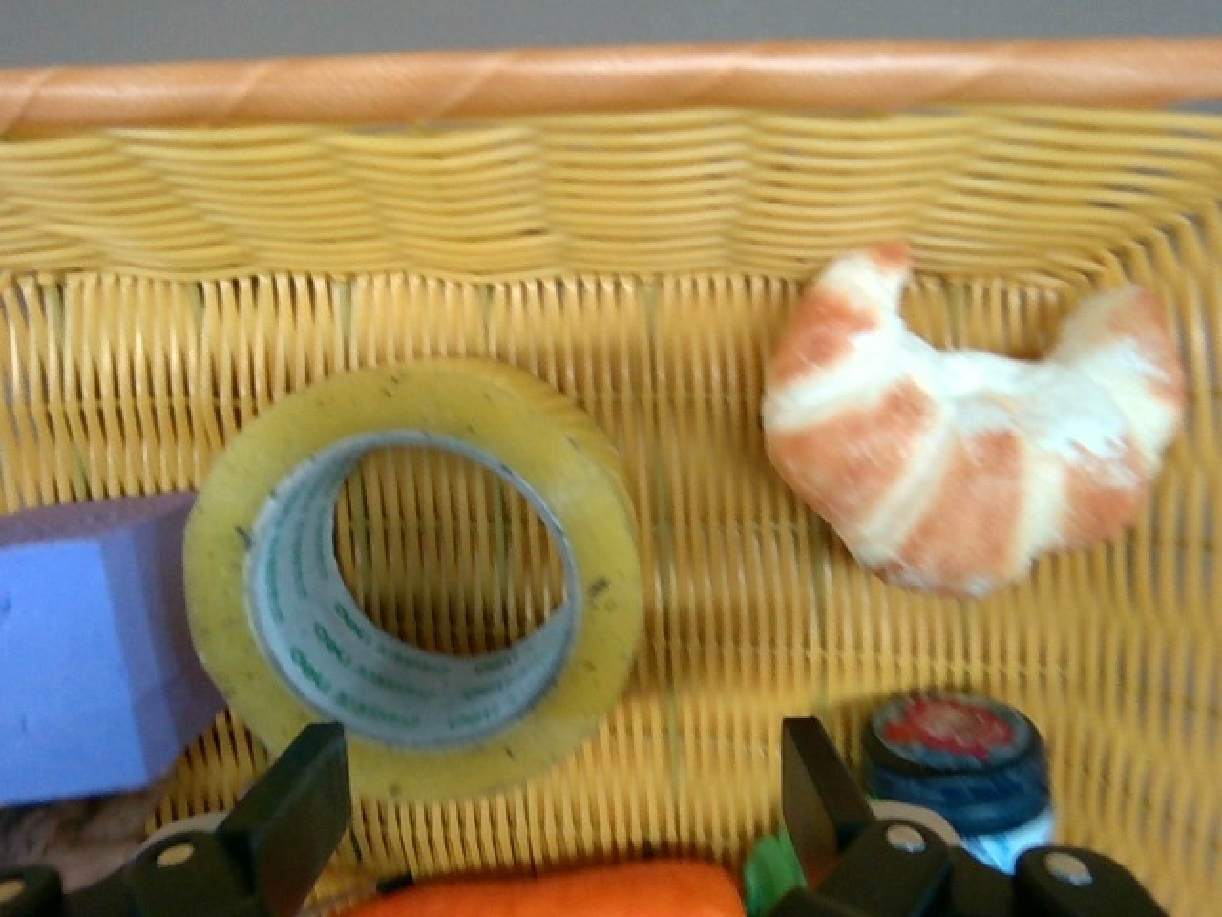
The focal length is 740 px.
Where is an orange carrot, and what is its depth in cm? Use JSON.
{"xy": [655, 887], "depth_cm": 22.0}
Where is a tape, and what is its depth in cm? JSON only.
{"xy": [443, 726], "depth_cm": 19.4}
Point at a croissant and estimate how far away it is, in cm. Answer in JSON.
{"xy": [957, 467], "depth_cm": 17.0}
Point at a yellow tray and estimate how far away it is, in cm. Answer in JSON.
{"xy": [608, 220], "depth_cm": 18.2}
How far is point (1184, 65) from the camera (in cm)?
14.0
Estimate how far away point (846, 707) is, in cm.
23.1
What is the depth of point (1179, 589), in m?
0.197
